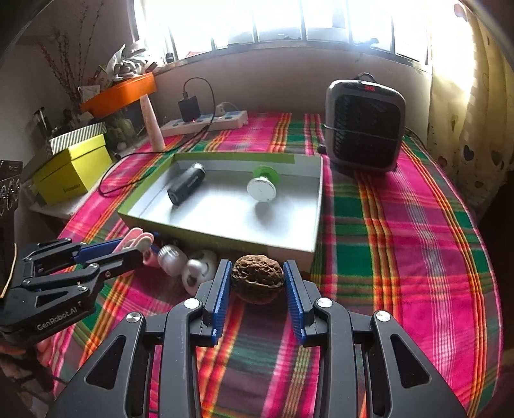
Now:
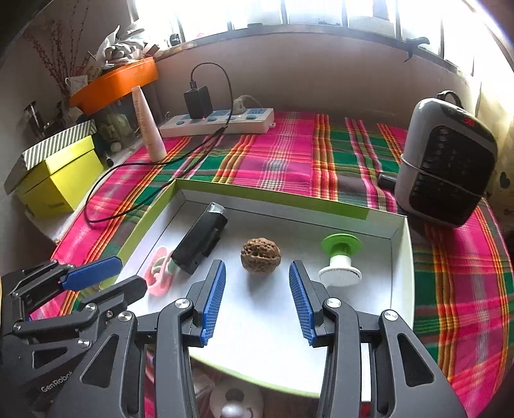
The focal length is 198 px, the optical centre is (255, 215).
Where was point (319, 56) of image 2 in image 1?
[283, 66]
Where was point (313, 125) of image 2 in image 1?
[276, 120]
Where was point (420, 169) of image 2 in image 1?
[334, 128]
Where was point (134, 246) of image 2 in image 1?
[144, 191]
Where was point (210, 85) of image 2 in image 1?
[198, 95]
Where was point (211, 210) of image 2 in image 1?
[194, 167]
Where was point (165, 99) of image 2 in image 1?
[162, 108]
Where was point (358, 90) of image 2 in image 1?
[317, 90]
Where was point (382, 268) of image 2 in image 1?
[310, 193]
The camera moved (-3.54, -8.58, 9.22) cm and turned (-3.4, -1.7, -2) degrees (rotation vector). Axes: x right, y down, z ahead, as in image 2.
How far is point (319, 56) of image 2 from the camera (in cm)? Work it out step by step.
Same point in image 1: (283, 66)
Lens distortion: too large to triangulate
Depth ~ 31.9 cm
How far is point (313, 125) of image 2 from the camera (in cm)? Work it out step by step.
Same point in image 1: (276, 120)
Lens distortion: too large to triangulate
Depth ~ 34.1 cm
